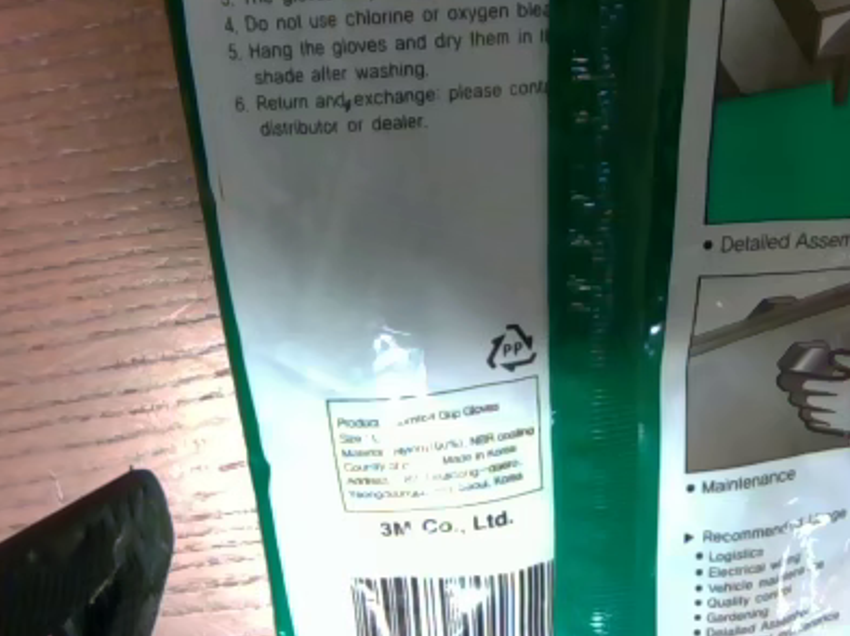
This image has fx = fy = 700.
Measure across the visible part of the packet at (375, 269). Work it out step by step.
Physical span ≈ 4.9 cm
Edges: (214, 271), (543, 268)
Span in pixels = √((543 - 214)² + (271 - 268)²) = 329 px
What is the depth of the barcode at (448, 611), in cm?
12.9
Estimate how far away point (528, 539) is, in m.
0.125
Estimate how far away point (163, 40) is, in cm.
12.6
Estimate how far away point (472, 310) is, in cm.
10.9
